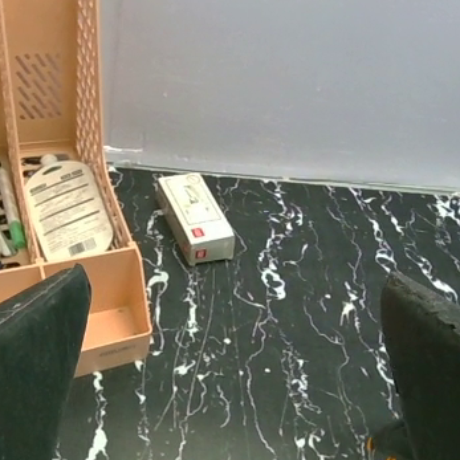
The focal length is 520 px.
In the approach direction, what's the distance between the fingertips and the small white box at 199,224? Roughly 0.284 metres.
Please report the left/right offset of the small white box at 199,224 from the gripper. Left 0.043 metres.
